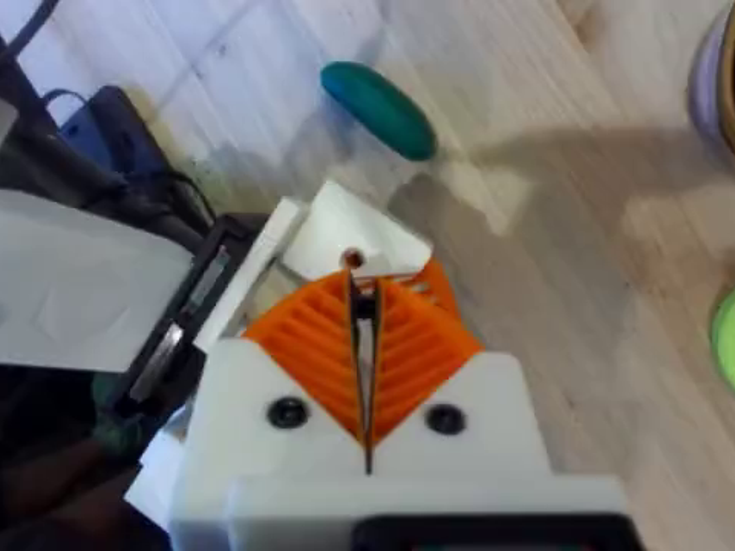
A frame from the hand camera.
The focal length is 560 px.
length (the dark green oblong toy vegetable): 4 in
